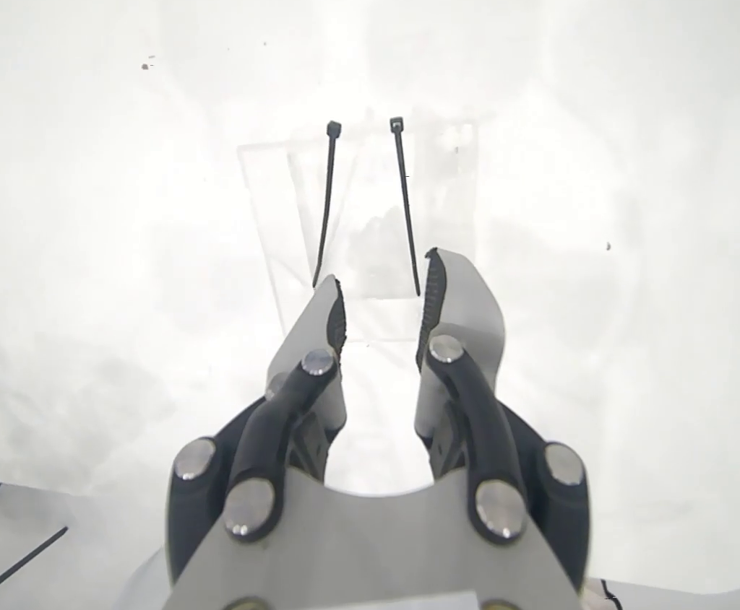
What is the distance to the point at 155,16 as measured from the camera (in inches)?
5.45

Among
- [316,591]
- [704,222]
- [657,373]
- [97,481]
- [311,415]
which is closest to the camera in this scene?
[316,591]

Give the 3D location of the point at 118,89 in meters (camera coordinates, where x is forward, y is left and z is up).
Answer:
(0.157, 0.118, 0.103)

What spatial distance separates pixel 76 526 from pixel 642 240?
2463 millimetres

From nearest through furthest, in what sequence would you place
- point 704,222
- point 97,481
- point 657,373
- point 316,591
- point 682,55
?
1. point 316,591
2. point 682,55
3. point 704,222
4. point 657,373
5. point 97,481

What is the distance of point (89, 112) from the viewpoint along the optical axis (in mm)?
165

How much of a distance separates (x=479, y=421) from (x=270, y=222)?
153mm

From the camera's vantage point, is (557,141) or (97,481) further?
(97,481)

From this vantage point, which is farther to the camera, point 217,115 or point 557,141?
point 217,115

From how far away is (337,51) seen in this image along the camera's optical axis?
5.21 inches

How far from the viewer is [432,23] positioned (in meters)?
0.120

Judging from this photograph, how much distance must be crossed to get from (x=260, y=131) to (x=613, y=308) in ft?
0.669

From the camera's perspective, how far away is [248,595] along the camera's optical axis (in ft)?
0.194

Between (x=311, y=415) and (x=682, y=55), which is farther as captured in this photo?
(x=682, y=55)

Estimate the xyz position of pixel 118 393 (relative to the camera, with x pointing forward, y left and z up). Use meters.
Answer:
(0.275, 0.191, -0.066)

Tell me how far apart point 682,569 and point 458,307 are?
1.131 ft

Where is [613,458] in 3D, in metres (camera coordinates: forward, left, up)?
(0.210, -0.165, -0.103)

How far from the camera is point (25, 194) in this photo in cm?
19.4

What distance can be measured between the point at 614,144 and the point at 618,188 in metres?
0.020

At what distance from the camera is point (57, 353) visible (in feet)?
0.852

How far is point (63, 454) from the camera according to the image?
32.7 centimetres

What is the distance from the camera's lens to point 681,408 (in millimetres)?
182

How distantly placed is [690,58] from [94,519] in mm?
2372
